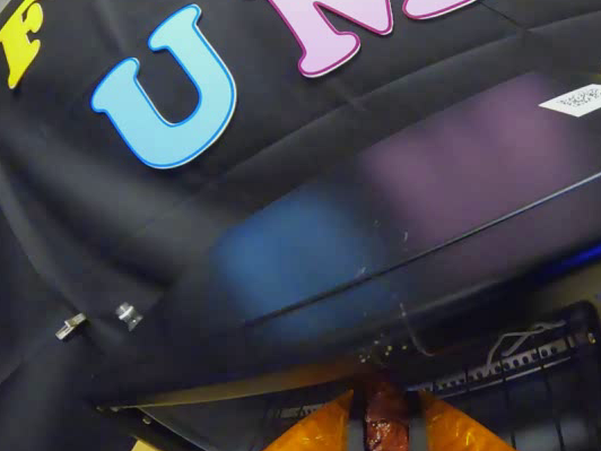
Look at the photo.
how far away is point (571, 28) from the camera in this shot
In cm, please. Tell me briefly. Answer: Maybe 40.6 cm.
Would you say point (365, 88) sits under 44 cm away from the camera? Answer yes or no. Answer: No.
Distance, point (365, 88) to point (250, 176)? In cm, please. Tell me briefly. Answer: Looks like 27.2 cm.
How big is the depth gap between point (219, 227) and point (398, 86)? In cm, please. Tell me briefly. Answer: By about 19.3 cm.
For point (214, 449) and point (209, 78), which is farther from the camera? Tell me briefly. Answer: Farther: point (209, 78)
Please tell me the depth of point (250, 176) as seen from the camera. In cm, please. Tell me briefly. Answer: Point (250, 176) sits about 67.8 cm away.
How far apart, point to point, are point (398, 86) and point (571, 28)? In cm, please. Tell me briefly. Answer: Roughly 33.2 cm.
